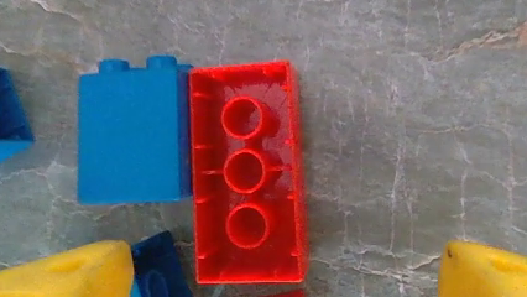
From the hand's current position, the blue block @ (132, 131) is to the left.
The remaining forward travel before the fingers are even with the blue block @ (132, 131) is 0.05 m.
